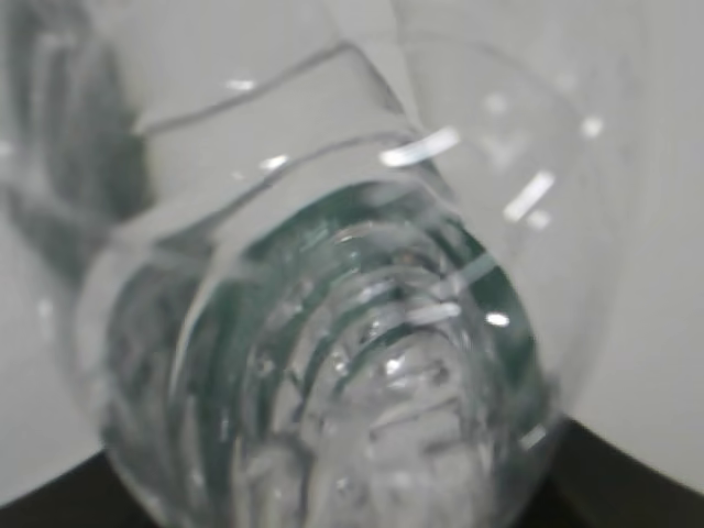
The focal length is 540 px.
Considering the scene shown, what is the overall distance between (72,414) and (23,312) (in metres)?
0.058

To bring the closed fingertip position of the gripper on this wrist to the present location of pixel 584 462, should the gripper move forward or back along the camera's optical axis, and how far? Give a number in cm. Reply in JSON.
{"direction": "back", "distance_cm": 5.0}

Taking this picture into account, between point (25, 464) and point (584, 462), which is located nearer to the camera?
point (584, 462)

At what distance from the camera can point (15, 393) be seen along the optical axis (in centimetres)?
26.1

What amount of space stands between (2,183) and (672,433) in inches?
16.29

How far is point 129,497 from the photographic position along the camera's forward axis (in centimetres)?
6.5

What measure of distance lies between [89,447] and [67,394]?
0.032 meters

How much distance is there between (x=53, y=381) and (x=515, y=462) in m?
0.265

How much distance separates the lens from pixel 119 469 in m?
0.072

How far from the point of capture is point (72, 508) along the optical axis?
0.063 m

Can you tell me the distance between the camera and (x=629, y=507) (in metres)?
0.060

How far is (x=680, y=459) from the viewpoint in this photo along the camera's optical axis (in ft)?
1.135

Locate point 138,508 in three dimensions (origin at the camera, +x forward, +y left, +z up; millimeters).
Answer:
(63, 25, -30)

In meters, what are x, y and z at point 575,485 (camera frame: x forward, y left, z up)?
(0.065, -0.027, -0.029)

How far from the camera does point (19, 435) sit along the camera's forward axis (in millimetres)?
260

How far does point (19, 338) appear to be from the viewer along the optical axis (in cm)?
26.4

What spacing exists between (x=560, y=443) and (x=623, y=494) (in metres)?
0.014

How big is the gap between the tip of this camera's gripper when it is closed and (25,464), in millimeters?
226

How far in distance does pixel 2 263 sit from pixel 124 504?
250mm

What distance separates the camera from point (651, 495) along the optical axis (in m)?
0.063

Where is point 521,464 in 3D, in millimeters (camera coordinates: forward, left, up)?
(78, -24, -32)
